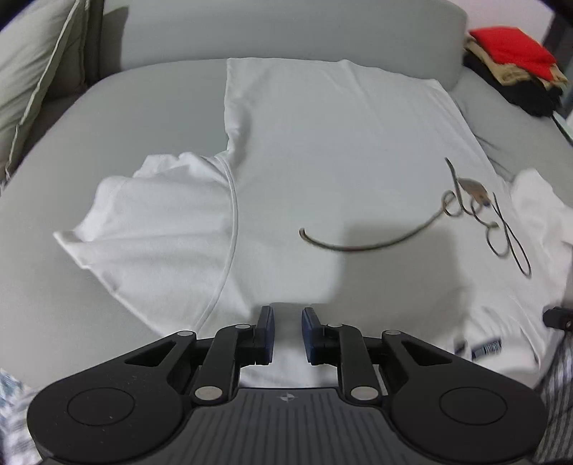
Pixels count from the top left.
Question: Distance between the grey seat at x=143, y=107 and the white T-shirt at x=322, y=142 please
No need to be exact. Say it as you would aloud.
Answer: Twenty-eight centimetres.

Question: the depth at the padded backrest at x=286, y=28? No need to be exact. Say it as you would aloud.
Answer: Forty centimetres.

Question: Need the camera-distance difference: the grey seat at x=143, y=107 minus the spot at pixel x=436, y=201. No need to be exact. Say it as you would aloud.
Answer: Six centimetres.

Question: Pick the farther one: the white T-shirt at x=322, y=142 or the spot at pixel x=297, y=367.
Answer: The white T-shirt at x=322, y=142.

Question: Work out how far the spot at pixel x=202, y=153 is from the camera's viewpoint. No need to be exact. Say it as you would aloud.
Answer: Twenty-six centimetres.

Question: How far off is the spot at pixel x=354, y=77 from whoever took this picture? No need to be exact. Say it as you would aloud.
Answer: Forty centimetres.

